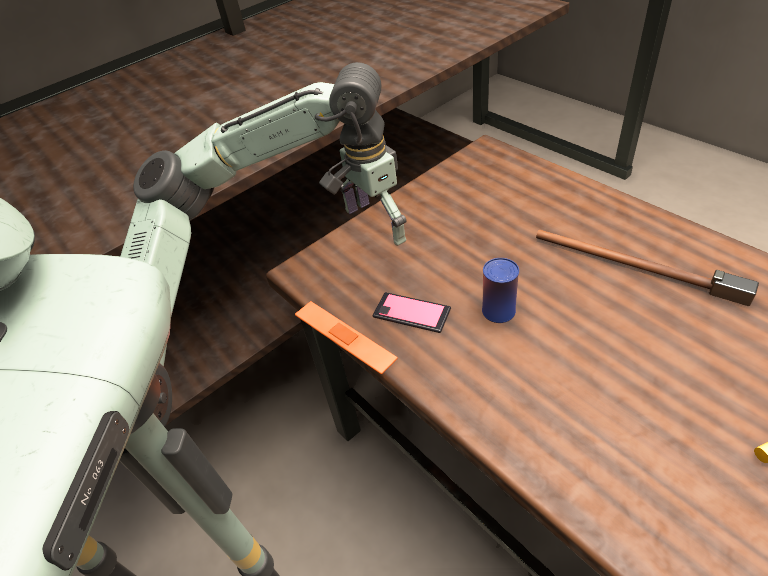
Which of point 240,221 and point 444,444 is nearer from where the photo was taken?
point 444,444

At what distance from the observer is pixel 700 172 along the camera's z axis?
8.406ft

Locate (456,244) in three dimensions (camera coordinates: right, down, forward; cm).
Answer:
(17.3, -10.4, 132.8)

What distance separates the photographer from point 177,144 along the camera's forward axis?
1.326m

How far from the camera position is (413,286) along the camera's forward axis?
1247 millimetres

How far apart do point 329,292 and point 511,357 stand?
0.432 m

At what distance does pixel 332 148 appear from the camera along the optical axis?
2.168 metres

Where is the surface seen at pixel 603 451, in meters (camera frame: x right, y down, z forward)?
(0.367, 0.273, 0.929)

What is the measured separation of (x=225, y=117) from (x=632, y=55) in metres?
2.240

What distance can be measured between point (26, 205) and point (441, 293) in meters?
0.925

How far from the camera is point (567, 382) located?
1030 millimetres

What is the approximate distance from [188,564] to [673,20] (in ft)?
9.495

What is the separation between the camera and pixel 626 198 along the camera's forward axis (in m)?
1.377

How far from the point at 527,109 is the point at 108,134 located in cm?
236.5

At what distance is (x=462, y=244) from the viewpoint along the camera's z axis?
1326 mm

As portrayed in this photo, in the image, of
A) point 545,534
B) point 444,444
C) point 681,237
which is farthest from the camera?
point 444,444

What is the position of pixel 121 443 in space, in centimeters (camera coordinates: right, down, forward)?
(-22.0, 13.0, 46.5)

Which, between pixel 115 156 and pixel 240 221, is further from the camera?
pixel 240 221

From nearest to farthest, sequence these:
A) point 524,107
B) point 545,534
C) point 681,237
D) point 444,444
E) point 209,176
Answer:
point 209,176 < point 681,237 < point 545,534 < point 444,444 < point 524,107

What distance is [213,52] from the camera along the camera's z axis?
66.95 inches

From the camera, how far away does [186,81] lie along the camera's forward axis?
1573mm

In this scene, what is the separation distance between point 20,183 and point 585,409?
4.303 feet

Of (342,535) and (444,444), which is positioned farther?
(444,444)
